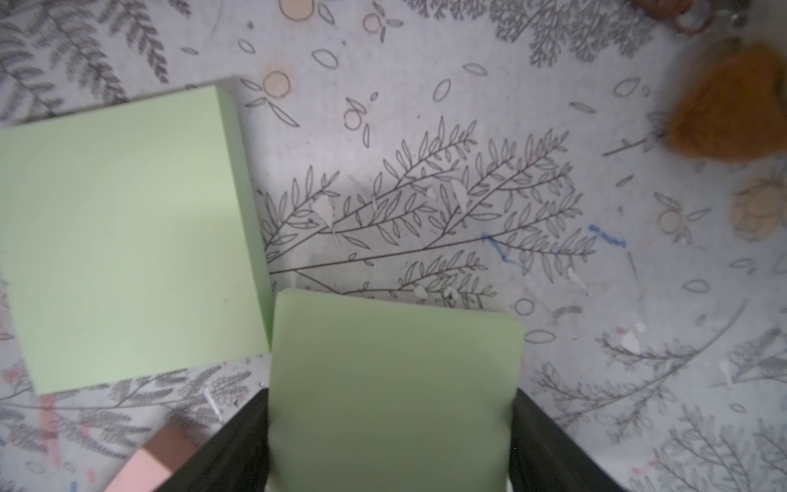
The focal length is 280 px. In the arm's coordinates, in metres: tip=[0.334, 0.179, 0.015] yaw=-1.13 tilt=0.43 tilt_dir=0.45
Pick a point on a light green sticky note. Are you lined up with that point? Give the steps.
Light green sticky note: at (135, 269)
Going straight down, the gripper lands at: (391, 398)
Error right in the picture ≈ -0.083 m
Error up in the picture ≈ 0.044 m
Picture right, in the arm's axes = (cos(yaw), sin(yaw)) = (cos(-1.13), sin(-1.13)) = (0.427, -0.904)
Picture up, in the arm's axes = (-sin(yaw), cos(yaw)) = (0.904, 0.427)
Move = error right * picture right + error up * picture up = -0.083 * (0.427, -0.904) + 0.044 * (0.904, 0.427) = (0.004, 0.094) m
Target = tip + move = (0.334, 0.179) + (0.004, 0.094) = (0.338, 0.273) m
Distance to move = sqrt(0.004^2 + 0.094^2) = 0.094 m
Lined up (within 0.02 m)? 0.094 >= 0.02, so no
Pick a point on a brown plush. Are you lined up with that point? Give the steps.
Brown plush: at (717, 113)
Going straight down, the gripper lands at: (391, 398)
Error right in the picture ≈ 0.093 m
Error up in the picture ≈ 0.087 m
Picture right, in the arm's axes = (cos(yaw), sin(yaw)) = (cos(-1.13), sin(-1.13)) = (0.427, -0.904)
Picture up, in the arm's axes = (-sin(yaw), cos(yaw)) = (0.904, 0.427)
Move = error right * picture right + error up * picture up = 0.093 * (0.427, -0.904) + 0.087 * (0.904, 0.427) = (0.118, -0.047) m
Target = tip + move = (0.334, 0.179) + (0.118, -0.047) = (0.452, 0.132) m
Distance to move = sqrt(0.118^2 + (-0.047)^2) = 0.127 m
Lined up (within 0.02 m)? 0.127 >= 0.02, so no
